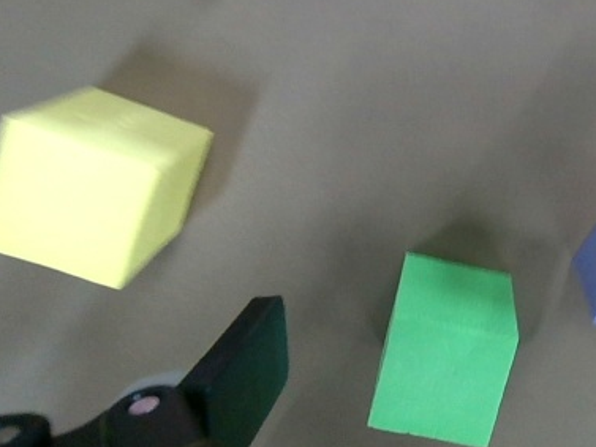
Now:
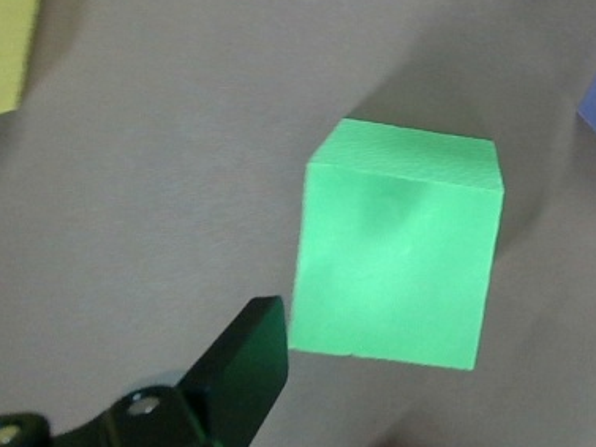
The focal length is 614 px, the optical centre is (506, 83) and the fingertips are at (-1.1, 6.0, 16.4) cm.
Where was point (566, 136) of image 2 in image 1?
[563, 275]
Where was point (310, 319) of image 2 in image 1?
[384, 409]
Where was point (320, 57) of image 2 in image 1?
[395, 209]
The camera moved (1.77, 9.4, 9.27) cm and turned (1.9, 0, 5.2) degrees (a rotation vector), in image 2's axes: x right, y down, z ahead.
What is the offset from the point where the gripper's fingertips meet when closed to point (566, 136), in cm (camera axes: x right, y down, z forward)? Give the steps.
In image 1: (563, 275)
Lens distortion: small
With the camera's turn undone = (563, 275) rotated by (-1.9, 0, -5.2) degrees = (582, 292)
Shift in y = 292 - 136 = 156 px
Pixels from centre = 292 - 83 = 209 px
Depth = (focal length * move down - pixels from centre * move ahead) / shift = (614 * 9.4 - 209 * 9.27) / 156 = (5771.6 - 1937.43) / 156 = 3834.17 / 156 = 24.6 cm
Right of the camera = (x - centre x) * depth / focal length = (566 - 506) * 24.6 / 614 = 2.4 cm
Down from the camera = (y - centre y) * depth / focal length = (136 - 83) * 24.6 / 614 = 2.1 cm
From the fingertips = (right, down, depth) - fingertips = (2.4, 2.1, 24.6) - (-1.1, 6.0, 16.4) = (3.5, -3.9, 8.2) cm
Between the fingers? no
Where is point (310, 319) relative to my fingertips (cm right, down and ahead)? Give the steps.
In image 1: (384, 409)
Lens distortion: small
With the camera's turn undone = (384, 409) rotated by (-1.9, 0, -5.2) degrees = (413, 446)
Shift in y = 446 - 319 = 127 px
Pixels from centre = 446 - 83 = 363 px
Depth = (focal length * move down - pixels from centre * move ahead) / shift = (614 * 9.4 - 363 * 9.27) / 127 = (5771.6 - 3365.01) / 127 = 2406.59 / 127 = 18.9 cm
Right of the camera ~ -6.1 cm
Down from the camera ~ 7.4 cm
From the fingertips = (right, down, depth) - fingertips = (-6.1, 7.4, 18.9) - (-1.1, 6.0, 16.4) = (-5.0, 1.4, 2.5) cm
Between the fingers? no
